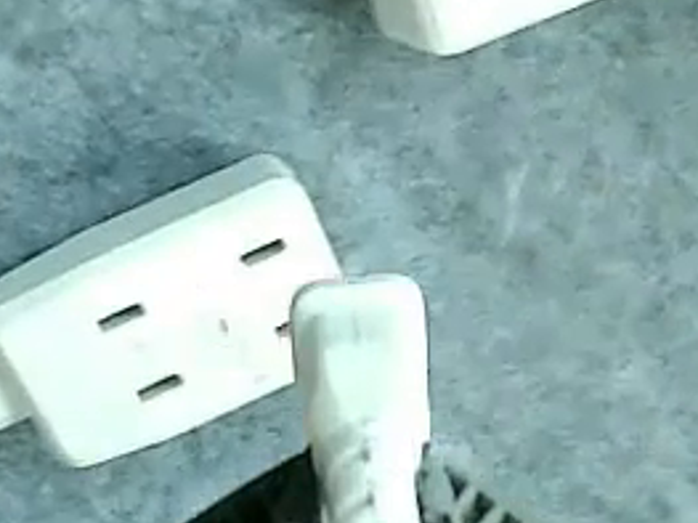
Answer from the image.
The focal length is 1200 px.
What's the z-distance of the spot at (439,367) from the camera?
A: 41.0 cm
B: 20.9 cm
B: 20.9 cm
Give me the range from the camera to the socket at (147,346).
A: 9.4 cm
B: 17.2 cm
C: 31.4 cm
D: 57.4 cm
B: 17.2 cm
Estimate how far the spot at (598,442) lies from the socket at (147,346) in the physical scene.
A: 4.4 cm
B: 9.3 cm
B: 9.3 cm
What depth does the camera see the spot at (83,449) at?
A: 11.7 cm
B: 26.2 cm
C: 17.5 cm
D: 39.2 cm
C: 17.5 cm
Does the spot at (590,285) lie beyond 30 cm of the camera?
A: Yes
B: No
B: No
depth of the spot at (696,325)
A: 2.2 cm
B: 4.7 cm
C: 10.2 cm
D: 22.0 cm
D: 22.0 cm
